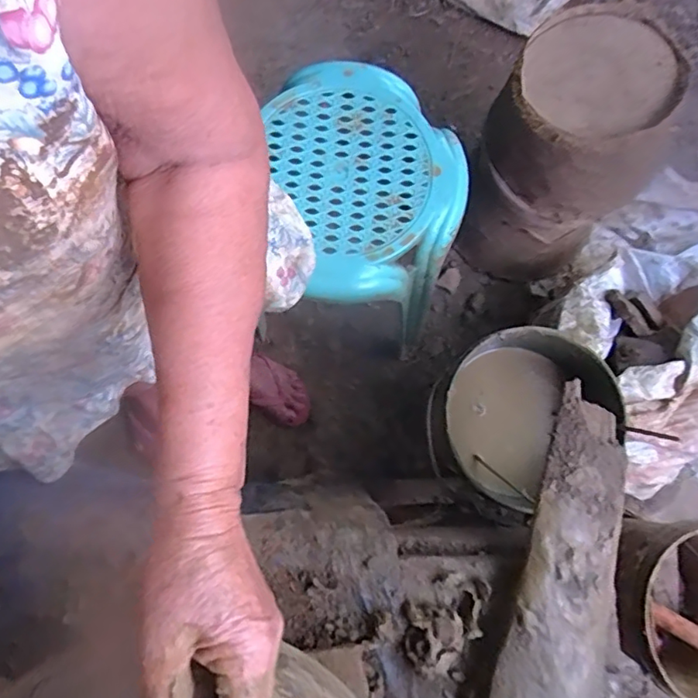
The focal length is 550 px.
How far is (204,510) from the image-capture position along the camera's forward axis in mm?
286

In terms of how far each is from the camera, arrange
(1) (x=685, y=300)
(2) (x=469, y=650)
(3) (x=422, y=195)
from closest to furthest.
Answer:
(2) (x=469, y=650) → (3) (x=422, y=195) → (1) (x=685, y=300)

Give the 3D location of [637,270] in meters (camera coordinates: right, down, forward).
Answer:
(0.495, -0.136, 0.936)

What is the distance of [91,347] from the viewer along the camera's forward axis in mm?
440

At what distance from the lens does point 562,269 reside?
1.086 m

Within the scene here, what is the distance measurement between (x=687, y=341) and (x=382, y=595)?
0.610 m

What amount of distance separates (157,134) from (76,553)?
1.418ft

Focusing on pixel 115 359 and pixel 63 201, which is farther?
pixel 115 359

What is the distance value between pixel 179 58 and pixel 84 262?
129 millimetres

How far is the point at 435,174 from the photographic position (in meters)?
0.693

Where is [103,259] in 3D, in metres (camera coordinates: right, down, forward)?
(-0.146, -0.054, 0.323)

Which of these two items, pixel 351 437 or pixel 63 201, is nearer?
pixel 63 201

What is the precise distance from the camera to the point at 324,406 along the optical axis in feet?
3.493

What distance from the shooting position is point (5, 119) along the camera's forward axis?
0.197 metres

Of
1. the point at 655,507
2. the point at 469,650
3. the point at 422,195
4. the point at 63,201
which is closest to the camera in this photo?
the point at 63,201

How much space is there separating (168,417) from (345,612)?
0.316 m

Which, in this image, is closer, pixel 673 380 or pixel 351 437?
pixel 673 380

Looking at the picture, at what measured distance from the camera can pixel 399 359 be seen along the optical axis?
112.9cm

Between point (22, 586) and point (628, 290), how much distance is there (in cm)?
93.4

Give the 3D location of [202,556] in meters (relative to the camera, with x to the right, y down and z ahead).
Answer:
(-0.071, 0.100, 0.277)

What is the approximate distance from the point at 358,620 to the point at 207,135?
0.435m

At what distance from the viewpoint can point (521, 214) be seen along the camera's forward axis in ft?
2.839

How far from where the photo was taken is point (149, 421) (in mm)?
1021
